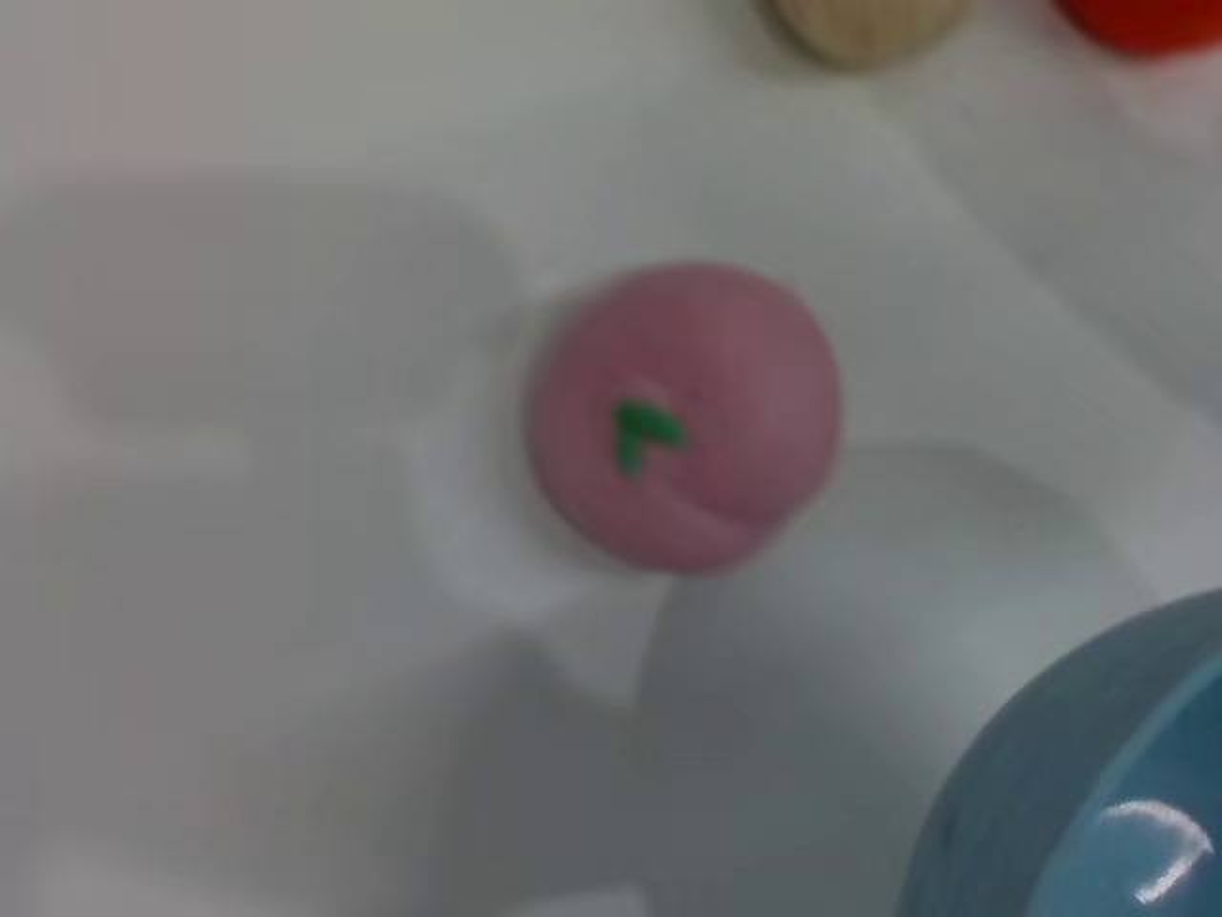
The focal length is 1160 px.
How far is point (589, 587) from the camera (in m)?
0.250
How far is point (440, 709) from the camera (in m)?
0.234
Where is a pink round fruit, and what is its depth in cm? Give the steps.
Pixel: (684, 402)
Edges: (573, 526), (799, 300)
Span in pixels = √((799 − 573)² + (526 − 300)²) = 320 px
Physical span ≈ 6.4 cm
Distance from the camera = focal length × physical span / span in pixels = 1160 × 6.4 / 320 = 23.2 cm
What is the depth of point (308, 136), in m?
0.259
